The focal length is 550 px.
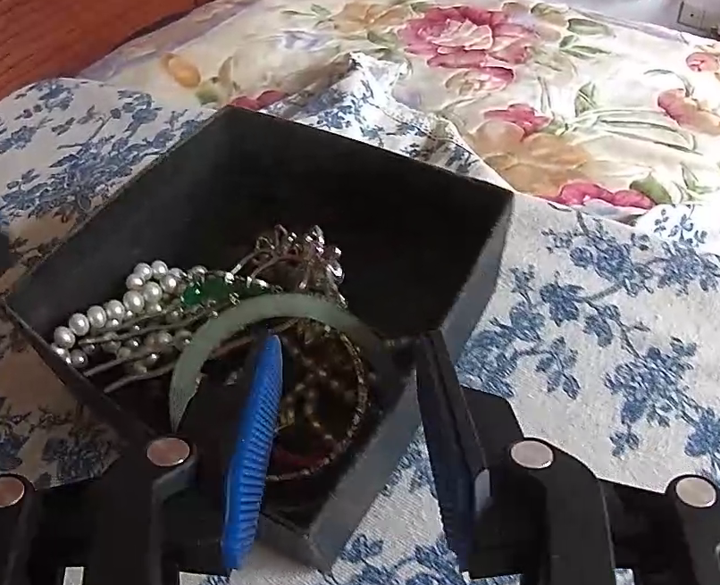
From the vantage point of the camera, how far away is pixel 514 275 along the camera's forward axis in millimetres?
228

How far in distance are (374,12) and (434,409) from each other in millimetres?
1149

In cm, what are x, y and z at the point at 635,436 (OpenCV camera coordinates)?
(9.9, 5.5, 17.8)

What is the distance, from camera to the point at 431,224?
195mm

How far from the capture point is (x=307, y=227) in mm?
228

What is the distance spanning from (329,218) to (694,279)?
16.7 cm

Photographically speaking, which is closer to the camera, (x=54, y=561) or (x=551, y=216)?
(x=54, y=561)

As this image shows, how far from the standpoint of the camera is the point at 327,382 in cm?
18.8

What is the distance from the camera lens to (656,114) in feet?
2.622

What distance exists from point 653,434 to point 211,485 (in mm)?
164

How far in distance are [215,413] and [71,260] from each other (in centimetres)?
11.7

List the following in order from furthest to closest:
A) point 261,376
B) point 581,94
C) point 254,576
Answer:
point 581,94, point 254,576, point 261,376

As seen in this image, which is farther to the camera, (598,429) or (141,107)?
(141,107)

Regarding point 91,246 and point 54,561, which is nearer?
point 54,561

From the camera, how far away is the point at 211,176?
0.225 meters

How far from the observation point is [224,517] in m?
0.075

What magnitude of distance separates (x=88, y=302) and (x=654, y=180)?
730mm

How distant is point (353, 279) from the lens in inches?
8.77

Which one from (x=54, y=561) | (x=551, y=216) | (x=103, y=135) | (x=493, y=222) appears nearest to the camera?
(x=54, y=561)

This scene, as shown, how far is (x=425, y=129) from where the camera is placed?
75.0 centimetres

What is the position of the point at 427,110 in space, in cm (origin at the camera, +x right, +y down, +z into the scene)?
(10.5, -27.8, 80.9)

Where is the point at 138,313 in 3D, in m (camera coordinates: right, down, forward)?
(-0.082, 0.010, 0.193)

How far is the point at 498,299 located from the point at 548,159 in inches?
22.19
